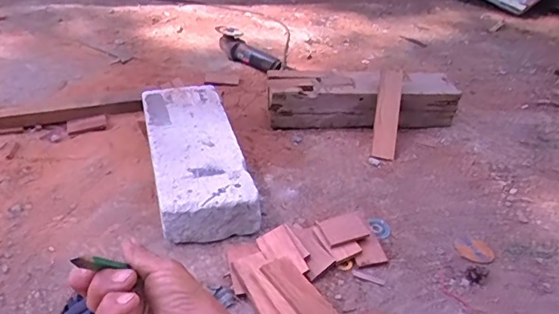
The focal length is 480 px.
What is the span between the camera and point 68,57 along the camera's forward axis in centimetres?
165.1

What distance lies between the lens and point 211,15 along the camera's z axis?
212.1cm

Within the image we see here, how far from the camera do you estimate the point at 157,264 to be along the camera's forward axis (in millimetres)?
337

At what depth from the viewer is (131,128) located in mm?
1298

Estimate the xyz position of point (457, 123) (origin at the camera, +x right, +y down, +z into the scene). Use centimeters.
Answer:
(54.6, -10.3, 148.1)

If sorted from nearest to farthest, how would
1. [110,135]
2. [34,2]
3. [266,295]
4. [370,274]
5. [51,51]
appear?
1. [266,295]
2. [370,274]
3. [110,135]
4. [51,51]
5. [34,2]

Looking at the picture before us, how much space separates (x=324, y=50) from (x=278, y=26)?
0.311 meters

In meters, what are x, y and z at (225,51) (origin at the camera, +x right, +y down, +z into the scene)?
(-0.198, -0.382, 1.752)

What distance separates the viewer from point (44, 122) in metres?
1.307

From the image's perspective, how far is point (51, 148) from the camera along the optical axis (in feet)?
4.054

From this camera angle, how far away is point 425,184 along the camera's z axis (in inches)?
49.04

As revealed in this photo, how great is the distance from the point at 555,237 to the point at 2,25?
2003mm

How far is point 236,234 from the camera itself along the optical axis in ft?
3.259

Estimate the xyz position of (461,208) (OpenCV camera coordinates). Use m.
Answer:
(0.449, 0.128, 1.185)

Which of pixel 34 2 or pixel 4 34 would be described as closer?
pixel 4 34

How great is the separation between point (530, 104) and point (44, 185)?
1648 millimetres

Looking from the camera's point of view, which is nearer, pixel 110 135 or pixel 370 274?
pixel 370 274

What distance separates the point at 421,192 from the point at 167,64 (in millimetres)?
984

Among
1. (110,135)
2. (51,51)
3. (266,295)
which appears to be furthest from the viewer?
(51,51)

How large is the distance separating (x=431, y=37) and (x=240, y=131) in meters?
1.212

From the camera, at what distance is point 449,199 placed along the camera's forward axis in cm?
119.3

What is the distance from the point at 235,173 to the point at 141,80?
28.47 inches
